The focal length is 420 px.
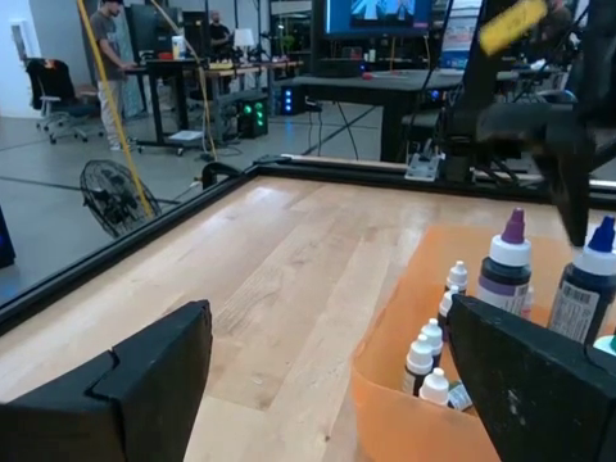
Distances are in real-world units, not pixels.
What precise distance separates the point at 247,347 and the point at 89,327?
0.498 ft

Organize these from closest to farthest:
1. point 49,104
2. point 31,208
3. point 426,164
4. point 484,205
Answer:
point 484,205, point 426,164, point 31,208, point 49,104

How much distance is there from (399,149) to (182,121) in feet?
10.715

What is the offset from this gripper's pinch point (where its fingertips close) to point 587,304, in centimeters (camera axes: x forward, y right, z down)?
(15.6, 16.9, 2.6)

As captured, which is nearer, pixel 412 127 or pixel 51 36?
pixel 412 127

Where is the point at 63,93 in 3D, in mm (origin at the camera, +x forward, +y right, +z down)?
(4398, -2673, -1509)

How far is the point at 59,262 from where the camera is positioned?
202.6 cm

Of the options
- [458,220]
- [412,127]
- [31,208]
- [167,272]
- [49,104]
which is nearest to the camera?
[167,272]

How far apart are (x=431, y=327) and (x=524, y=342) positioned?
23.8cm

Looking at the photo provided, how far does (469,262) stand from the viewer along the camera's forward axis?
0.414 meters

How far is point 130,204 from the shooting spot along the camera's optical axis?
200.0 centimetres

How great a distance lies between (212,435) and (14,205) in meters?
3.161

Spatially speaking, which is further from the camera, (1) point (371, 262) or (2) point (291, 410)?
(1) point (371, 262)

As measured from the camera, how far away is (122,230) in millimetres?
2037

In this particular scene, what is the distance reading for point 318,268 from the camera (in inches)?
18.89

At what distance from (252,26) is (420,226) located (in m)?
4.751

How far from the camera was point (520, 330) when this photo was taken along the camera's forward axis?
8.3cm

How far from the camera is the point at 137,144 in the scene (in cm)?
397.8

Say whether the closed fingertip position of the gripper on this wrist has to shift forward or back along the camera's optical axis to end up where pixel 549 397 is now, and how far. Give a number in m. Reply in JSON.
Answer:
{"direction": "back", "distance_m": 0.038}

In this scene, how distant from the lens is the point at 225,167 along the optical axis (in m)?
0.758

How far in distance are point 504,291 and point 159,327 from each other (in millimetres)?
244

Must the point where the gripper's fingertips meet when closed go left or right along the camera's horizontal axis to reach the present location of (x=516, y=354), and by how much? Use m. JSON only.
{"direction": "right", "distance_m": 0.034}

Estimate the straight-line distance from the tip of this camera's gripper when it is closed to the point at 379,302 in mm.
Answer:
322

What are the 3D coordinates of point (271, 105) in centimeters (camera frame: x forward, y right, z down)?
(495.6, -44.2, -149.2)

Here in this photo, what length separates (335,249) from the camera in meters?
0.525

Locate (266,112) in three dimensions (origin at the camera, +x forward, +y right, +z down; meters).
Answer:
(4.387, -0.446, -1.254)

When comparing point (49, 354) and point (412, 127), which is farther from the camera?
point (412, 127)
